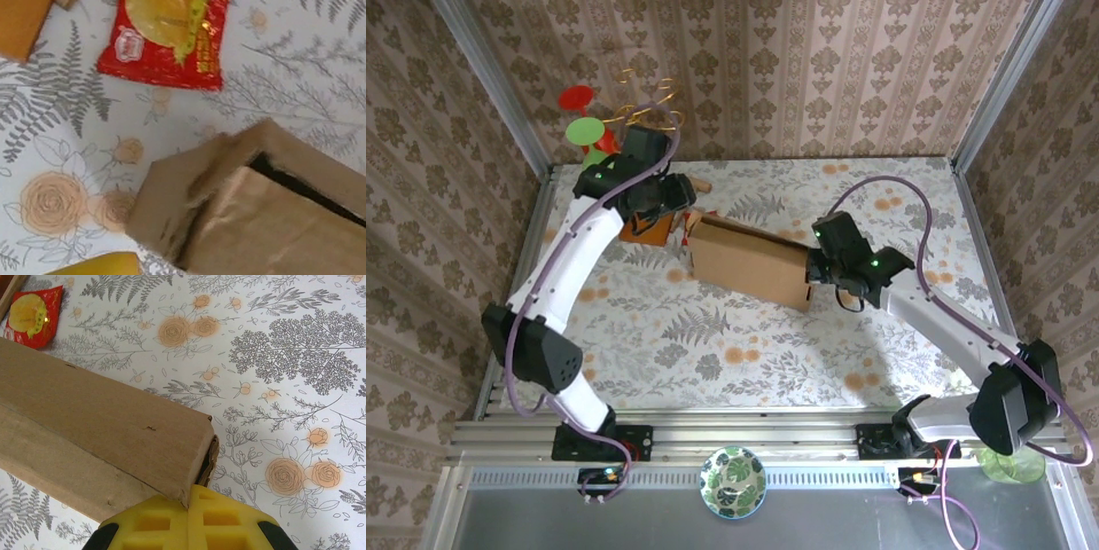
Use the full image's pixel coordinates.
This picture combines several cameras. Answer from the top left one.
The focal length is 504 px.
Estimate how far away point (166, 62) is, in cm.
34.4
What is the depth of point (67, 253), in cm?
32.1
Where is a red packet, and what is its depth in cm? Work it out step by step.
Location: (166, 12)
Endpoints: (119, 6), (224, 25)
Span in pixels = √((224 − 119)² + (25 − 6)²) = 107 px
Physical span ≈ 7.6 cm
Depth = focal length × physical span / span in pixels = 504 × 7.6 / 107 = 35.8 cm
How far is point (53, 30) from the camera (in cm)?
33.5
